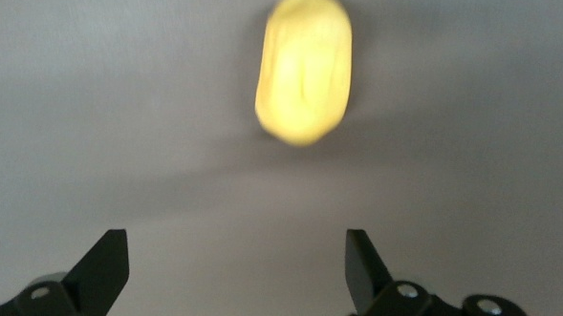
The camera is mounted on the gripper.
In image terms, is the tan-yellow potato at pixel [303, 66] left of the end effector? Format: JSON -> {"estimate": false}
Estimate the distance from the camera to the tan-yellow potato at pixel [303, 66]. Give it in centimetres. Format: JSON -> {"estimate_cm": 22.1}
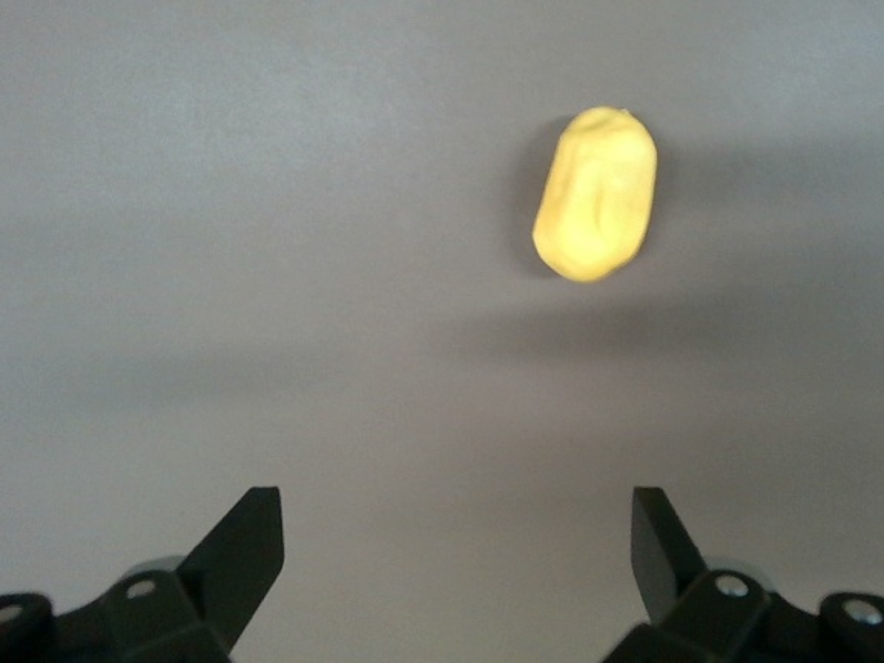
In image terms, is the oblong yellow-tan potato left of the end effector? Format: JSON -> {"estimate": false}
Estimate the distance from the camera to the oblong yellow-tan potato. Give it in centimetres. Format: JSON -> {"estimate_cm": 30.4}
